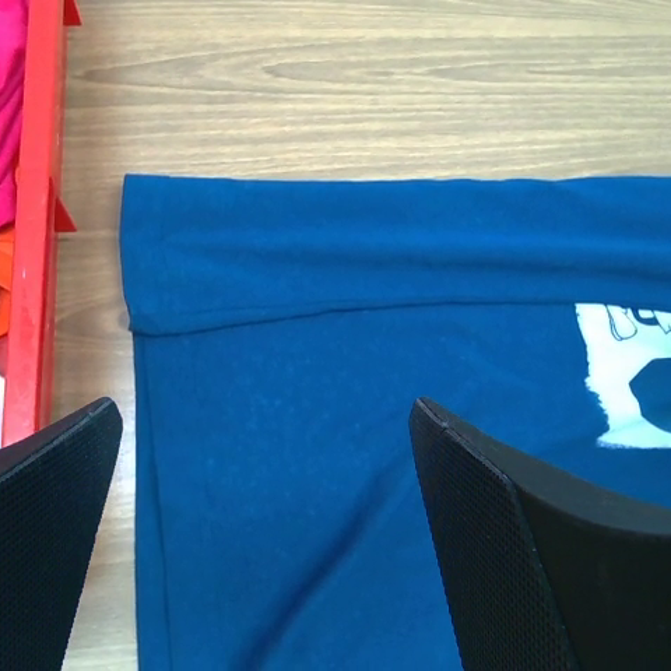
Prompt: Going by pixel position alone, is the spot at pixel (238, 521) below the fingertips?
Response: Yes.

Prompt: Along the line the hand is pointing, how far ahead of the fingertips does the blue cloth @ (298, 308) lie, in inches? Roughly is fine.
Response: ~5 in.

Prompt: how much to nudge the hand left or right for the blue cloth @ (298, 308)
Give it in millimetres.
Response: 15 mm to the right.

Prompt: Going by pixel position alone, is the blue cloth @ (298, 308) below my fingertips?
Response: No.

